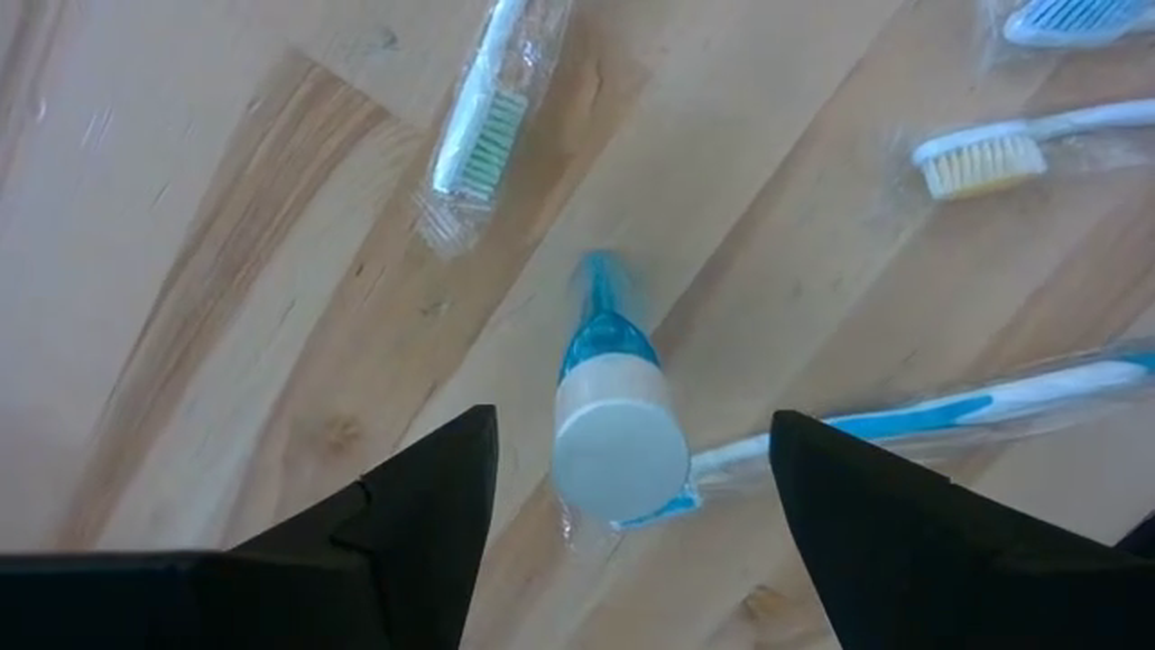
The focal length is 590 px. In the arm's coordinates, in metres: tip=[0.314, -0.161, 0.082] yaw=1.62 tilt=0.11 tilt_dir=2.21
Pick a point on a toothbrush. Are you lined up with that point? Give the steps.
Toothbrush: pixel (984, 159)
Where the gripper would land: (587, 309)
Gap right in the picture: about 0.130 m
Gap up in the picture: about 0.049 m
Picture right, in the arm's axes = (cos(yaw), sin(yaw)) = (cos(1.62), sin(1.62)) = (-0.049, 0.999)
Picture up, in the arm's axes = (-sin(yaw), cos(yaw)) = (-0.999, -0.049)
Move = gap right * picture right + gap up * picture up = 0.130 * (-0.049, 0.999) + 0.049 * (-0.999, -0.049) = (-0.055, 0.127) m
Goal = tip + move = (0.314, -0.161) + (-0.055, 0.127) = (0.259, -0.034) m
Distance to move = sqrt((-0.055)^2 + 0.127^2) = 0.138 m
Lined up (within 0.02 m)? 0.138 >= 0.02, so no
